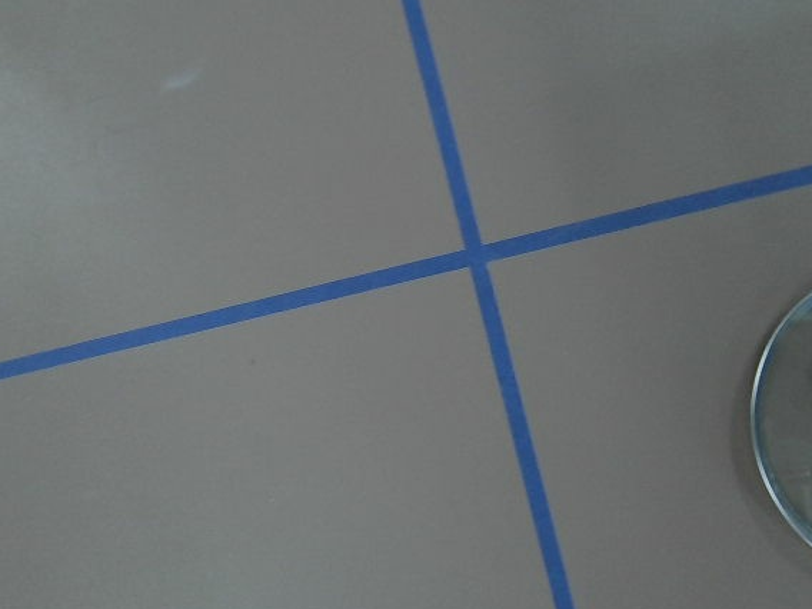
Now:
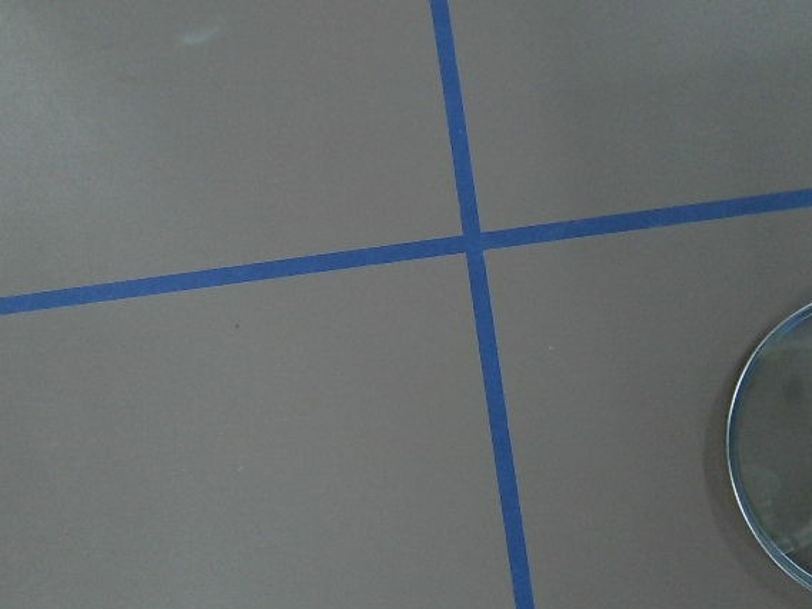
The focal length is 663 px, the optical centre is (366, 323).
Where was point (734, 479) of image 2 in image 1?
[762, 466]
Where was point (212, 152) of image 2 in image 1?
[208, 193]
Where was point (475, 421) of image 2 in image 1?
[496, 433]
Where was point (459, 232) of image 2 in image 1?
[460, 247]
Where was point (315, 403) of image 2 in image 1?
[336, 431]
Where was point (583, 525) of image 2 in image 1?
[615, 526]
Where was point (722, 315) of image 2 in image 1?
[735, 302]
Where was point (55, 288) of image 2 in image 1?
[71, 343]
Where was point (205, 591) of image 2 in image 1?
out of view
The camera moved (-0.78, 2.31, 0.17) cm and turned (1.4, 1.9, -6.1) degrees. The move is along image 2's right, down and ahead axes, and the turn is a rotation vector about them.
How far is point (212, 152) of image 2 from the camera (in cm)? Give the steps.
Same point in image 1: (208, 193)
Lens distortion: small
Without the rotation = (208, 193) rotated by (-1.4, -1.9, 6.1) degrees = (199, 191)
Shift in y = 191 − 152 = 39 px
Pixels from centre = 191 − 323 = -132 px
Depth = (focal length × move down − pixels from centre × move ahead) ÷ shift = (663 × 2.31 − (-132) × 0.17) ÷ 39 = (1531.53 − (-22.44)) ÷ 39 = 1553.97 ÷ 39 = 39.8 cm
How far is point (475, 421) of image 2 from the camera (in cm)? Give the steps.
Same point in image 1: (496, 433)
Lens distortion: small
Without the rotation = (496, 433) rotated by (-1.4, -1.9, 6.1) degrees = (461, 461)
Shift in y = 461 − 421 = 40 px
Pixels from centre = 461 − 323 = 138 px
Depth = (focal length × move down − pixels from centre × move ahead) ÷ shift = (663 × 2.31 − 138 × 0.17) ÷ 40 = (1531.53 − 23.46) ÷ 40 = 1508.07 ÷ 40 = 37.7 cm
